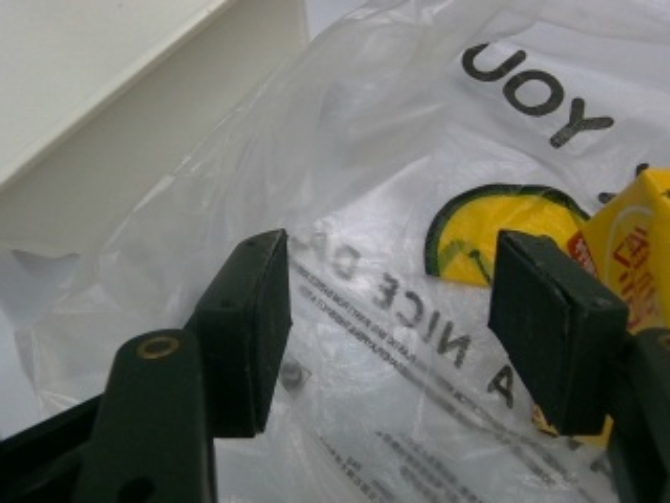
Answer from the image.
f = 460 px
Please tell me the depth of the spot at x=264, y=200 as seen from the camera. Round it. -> About 20 centimetres
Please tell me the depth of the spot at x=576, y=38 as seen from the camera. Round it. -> About 21 centimetres
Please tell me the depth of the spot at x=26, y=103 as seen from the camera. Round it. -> About 26 centimetres
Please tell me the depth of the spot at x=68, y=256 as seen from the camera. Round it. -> About 23 centimetres
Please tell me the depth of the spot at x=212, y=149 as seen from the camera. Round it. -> About 17 centimetres
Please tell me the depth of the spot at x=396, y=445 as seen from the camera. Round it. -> About 18 centimetres
